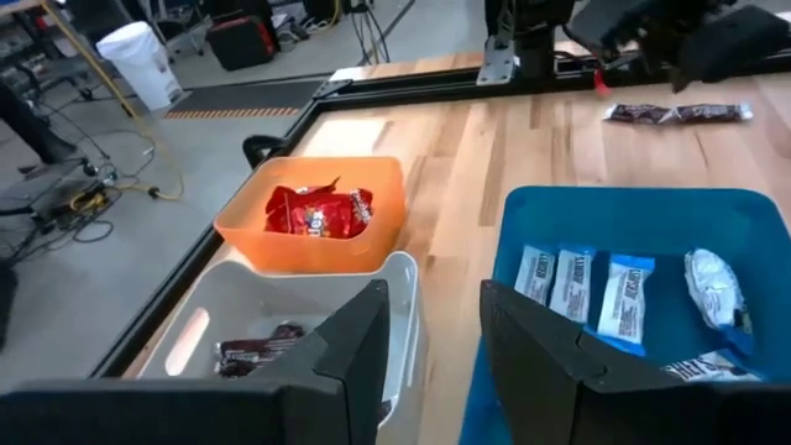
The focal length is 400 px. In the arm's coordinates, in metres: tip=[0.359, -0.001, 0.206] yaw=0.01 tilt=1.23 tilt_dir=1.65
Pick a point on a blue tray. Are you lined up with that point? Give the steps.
Blue tray: at (655, 223)
Spot straight below the gripper: below the picture
Gap right in the picture ≈ 0.173 m
Gap up in the picture ≈ 0.181 m
Picture right, in the arm's axes = (cos(yaw), sin(yaw)) = (cos(0.01), sin(0.01)) = (1.000, 0.010)
Picture up, in the arm's axes = (-sin(yaw), cos(yaw)) = (-0.010, 1.000)
Move = gap right * picture right + gap up * picture up = 0.173 * (1.000, 0.010) + 0.181 * (-0.010, 1.000) = (0.171, 0.183) m
Target = tip + move = (0.359, -0.001) + (0.171, 0.183) = (0.530, 0.182) m
Distance to move = sqrt(0.171^2 + 0.183^2) = 0.250 m
Lined up (within 0.02 m)? 0.250 >= 0.02, so no
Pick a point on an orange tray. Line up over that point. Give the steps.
Orange tray: at (281, 252)
Spot straight below the gripper: below the picture
Gap right in the picture ≈ -0.164 m
Gap up in the picture ≈ 0.219 m
Picture right, in the arm's axes = (cos(yaw), sin(yaw)) = (cos(0.01), sin(0.01)) = (1.000, 0.010)
Picture up, in the arm's axes = (-sin(yaw), cos(yaw)) = (-0.010, 1.000)
Move = gap right * picture right + gap up * picture up = -0.164 * (1.000, 0.010) + 0.219 * (-0.010, 1.000) = (-0.166, 0.217) m
Target = tip + move = (0.359, -0.001) + (-0.166, 0.217) = (0.193, 0.216) m
Distance to move = sqrt((-0.166)^2 + 0.217^2) = 0.273 m
Already lined up (within 0.02 m)? 0.273 >= 0.02, so no
